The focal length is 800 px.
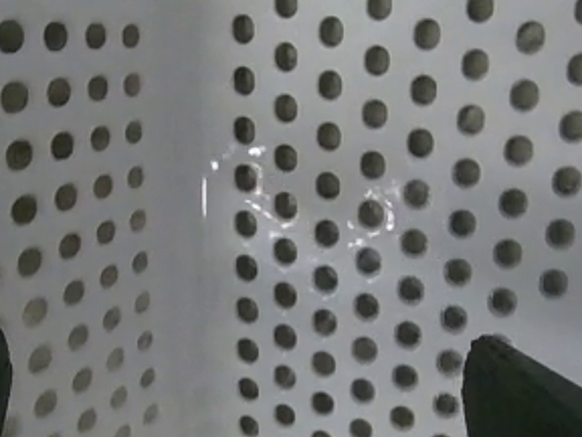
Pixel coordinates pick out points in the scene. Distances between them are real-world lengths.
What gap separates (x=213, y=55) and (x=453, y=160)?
0.202ft

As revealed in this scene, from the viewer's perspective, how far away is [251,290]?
207mm

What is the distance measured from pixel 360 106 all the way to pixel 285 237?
0.038 metres

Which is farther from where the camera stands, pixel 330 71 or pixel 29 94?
pixel 330 71

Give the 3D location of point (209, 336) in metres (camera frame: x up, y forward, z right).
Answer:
(-0.032, 0.215, -0.022)

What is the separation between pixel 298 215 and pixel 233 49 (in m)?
0.043

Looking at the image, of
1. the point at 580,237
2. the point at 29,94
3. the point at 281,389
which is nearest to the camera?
the point at 29,94

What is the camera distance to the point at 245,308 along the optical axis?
211 mm

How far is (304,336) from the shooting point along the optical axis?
206 millimetres

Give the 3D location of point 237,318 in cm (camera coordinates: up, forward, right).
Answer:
(-2.7, 21.1, -1.4)

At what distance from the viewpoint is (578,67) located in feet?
0.550

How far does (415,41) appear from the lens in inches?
6.92

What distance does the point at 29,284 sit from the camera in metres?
0.166

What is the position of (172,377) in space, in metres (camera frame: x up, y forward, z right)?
(-0.044, 0.216, -0.033)

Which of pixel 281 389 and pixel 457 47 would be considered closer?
pixel 457 47

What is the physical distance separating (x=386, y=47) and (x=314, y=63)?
0.017 metres

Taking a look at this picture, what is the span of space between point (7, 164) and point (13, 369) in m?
0.043

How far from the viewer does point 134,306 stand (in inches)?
7.84

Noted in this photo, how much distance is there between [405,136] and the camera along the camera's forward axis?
0.182 metres

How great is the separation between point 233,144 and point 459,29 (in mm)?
60

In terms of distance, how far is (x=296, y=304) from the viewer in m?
0.204

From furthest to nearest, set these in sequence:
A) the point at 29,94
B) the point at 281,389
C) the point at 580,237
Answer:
the point at 281,389, the point at 580,237, the point at 29,94

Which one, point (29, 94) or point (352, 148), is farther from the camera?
point (352, 148)
